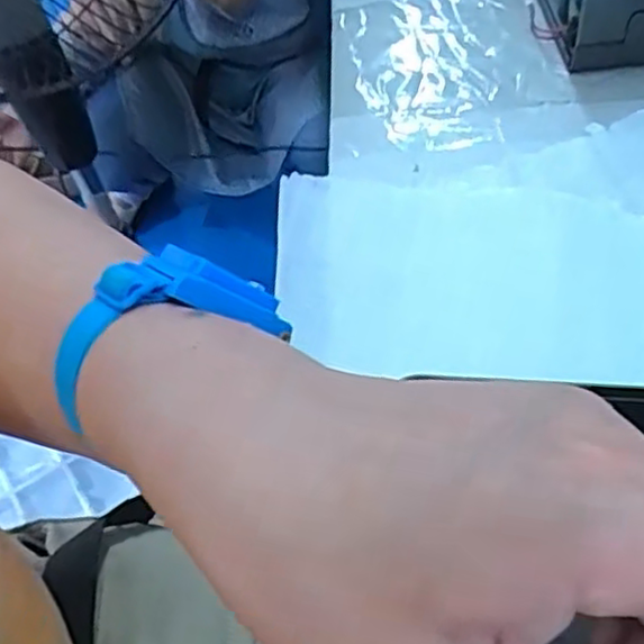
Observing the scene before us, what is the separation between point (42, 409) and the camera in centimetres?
23.8

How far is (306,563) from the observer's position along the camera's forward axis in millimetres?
135

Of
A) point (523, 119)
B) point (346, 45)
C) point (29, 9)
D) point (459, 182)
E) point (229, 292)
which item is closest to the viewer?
point (229, 292)

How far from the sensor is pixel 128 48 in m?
1.124

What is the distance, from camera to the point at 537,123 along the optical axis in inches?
17.48

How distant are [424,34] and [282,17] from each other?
0.650 m

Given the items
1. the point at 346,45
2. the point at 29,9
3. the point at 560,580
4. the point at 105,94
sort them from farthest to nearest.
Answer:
1. the point at 105,94
2. the point at 29,9
3. the point at 346,45
4. the point at 560,580

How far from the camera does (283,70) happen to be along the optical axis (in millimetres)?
1204

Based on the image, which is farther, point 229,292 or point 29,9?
point 29,9

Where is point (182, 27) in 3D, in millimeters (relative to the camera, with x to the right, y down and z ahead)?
(-187, -403, 1069)

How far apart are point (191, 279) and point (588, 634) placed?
0.133m

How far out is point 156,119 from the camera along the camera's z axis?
46.60 inches

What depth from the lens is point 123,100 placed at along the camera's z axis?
3.802 feet

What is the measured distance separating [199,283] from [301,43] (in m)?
1.004

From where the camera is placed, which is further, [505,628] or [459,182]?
[459,182]

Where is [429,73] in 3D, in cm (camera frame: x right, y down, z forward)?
(7.1, -16.1, 48.5)

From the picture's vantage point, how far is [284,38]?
1139mm

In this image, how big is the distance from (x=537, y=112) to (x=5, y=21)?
420mm

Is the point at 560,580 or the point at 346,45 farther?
the point at 346,45

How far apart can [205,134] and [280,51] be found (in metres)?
0.183

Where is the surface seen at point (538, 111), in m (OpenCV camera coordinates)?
(0.133, -0.128, 0.447)

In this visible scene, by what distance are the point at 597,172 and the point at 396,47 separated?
6.88 inches

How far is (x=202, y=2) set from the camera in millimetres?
1049
